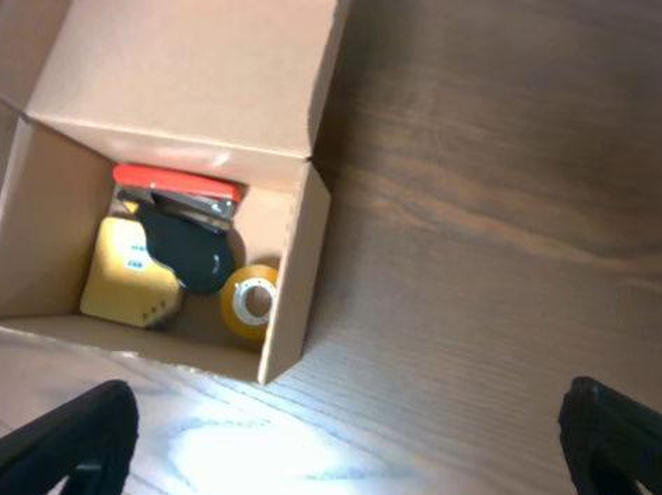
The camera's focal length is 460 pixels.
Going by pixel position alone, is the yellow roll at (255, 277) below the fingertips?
no
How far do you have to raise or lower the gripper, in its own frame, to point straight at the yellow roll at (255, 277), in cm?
down 9.1 cm
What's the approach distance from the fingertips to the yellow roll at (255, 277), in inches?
9.1 in
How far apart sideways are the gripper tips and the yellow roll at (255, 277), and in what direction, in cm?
left 6.8 cm
